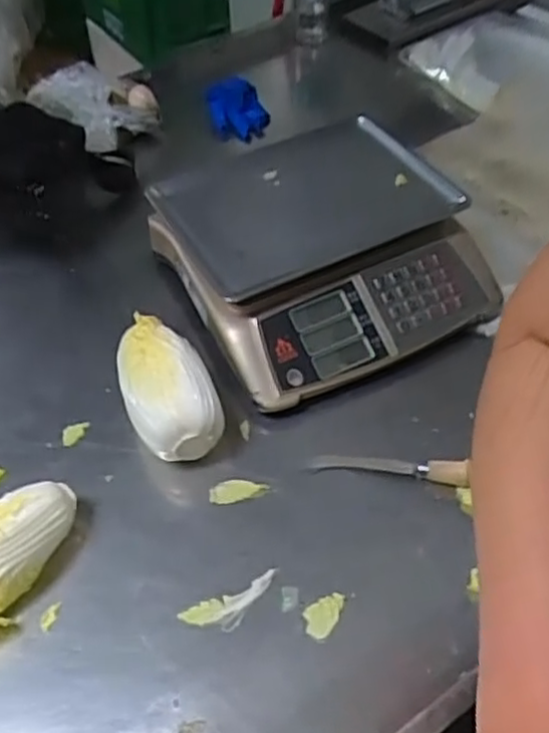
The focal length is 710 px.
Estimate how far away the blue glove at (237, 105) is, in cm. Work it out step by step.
Edge pixels: (218, 81), (249, 141)
Actual size: about 8.8 cm
Size in the image = sqrt((249 - 218)^2 + (141 - 81)^2) = 68 px
Depth = focal length * actual size / size in the image = 710 * 8.8 / 68 = 91.9 cm
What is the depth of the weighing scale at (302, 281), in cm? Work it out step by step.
Edge pixels: (195, 308), (468, 196)
Actual size: about 33.5 cm
Size in the image = sqrt((468 - 195)^2 + (308 - 196)^2) = 295 px
Depth = focal length * actual size / size in the image = 710 * 33.5 / 295 = 80.6 cm
